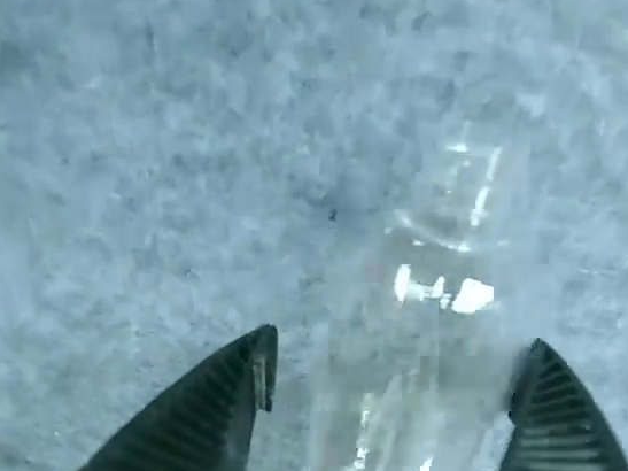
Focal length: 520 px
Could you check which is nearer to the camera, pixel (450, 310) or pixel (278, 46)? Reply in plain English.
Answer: Of pixel (278, 46) and pixel (450, 310), the one nearer the lens is pixel (278, 46).
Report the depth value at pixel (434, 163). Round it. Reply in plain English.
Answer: By my estimate, pixel (434, 163) is 5 in from the camera.
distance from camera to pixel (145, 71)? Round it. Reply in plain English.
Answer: Pixel (145, 71) has a depth from the camera of 4 in.
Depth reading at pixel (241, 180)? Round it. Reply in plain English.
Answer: The distance between the camera and pixel (241, 180) comes out to 5 in.
